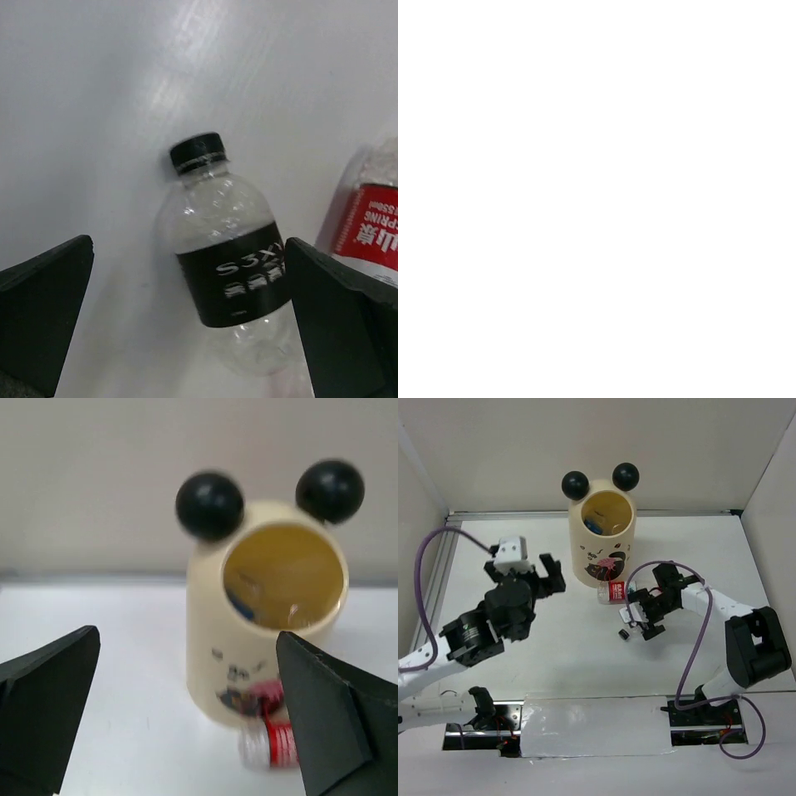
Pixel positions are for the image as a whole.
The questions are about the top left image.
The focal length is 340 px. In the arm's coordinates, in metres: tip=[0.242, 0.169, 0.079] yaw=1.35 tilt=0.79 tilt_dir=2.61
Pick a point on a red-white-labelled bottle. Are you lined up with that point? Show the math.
Red-white-labelled bottle: at (396, 216)
Where the gripper would land if lowered straight down: (158, 217)
Error right in the picture: about 0.136 m
Error up in the picture: about 0.003 m
Picture right, in the arm's axes = (cos(yaw), sin(yaw)) = (cos(1.35), sin(1.35)) = (0.219, 0.976)
Picture up, in the arm's axes = (-sin(yaw), cos(yaw)) = (-0.976, 0.219)
Move = error right * picture right + error up * picture up = 0.136 * (0.219, 0.976) + 0.003 * (-0.976, 0.219) = (0.027, 0.133) m
Goal = tip + move = (0.242, 0.169) + (0.027, 0.133) = (0.269, 0.302) m
Length of the move = sqrt(0.027^2 + 0.133^2) = 0.136 m
Lined up (within 0.02 m)? 0.136 >= 0.02, so no
